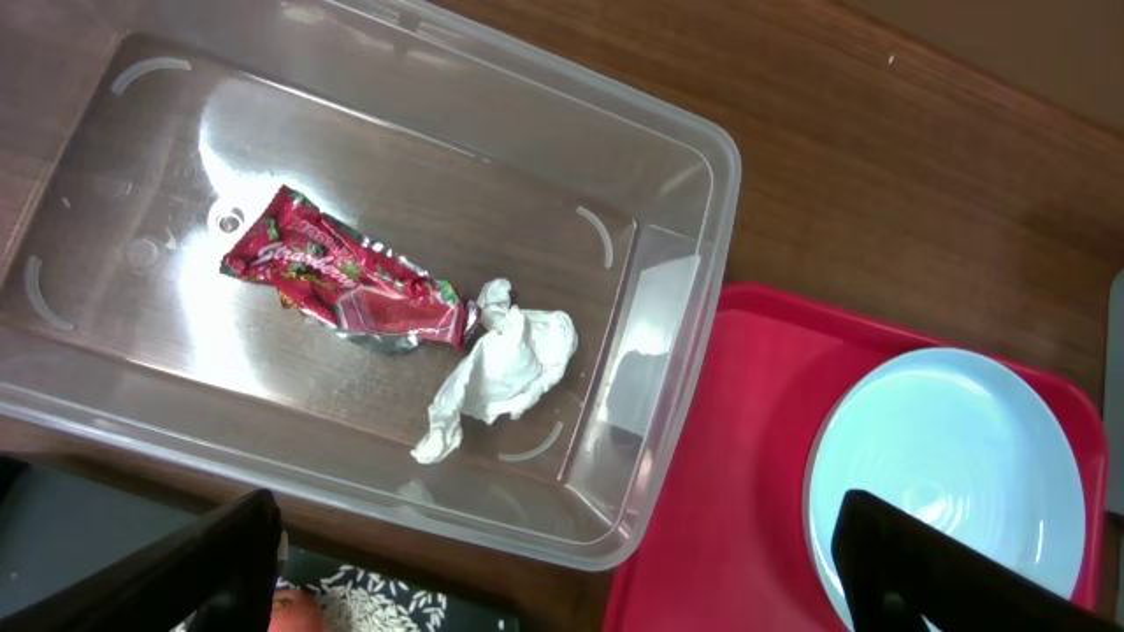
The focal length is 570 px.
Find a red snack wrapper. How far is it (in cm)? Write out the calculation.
Position in the image: (343, 292)
Endpoints: (252, 227), (465, 343)
Size in pixels = √((465 - 252)² + (343 - 227)²) = 243 px
True size ≈ 11.3 cm
Distance = focal length · true size / size in pixels = 570 · 11.3 / 243 = 26.5 cm
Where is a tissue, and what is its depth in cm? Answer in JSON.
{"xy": [501, 360], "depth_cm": 27.2}
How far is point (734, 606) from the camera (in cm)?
31.5
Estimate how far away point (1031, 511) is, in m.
0.348
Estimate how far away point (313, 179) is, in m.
0.299
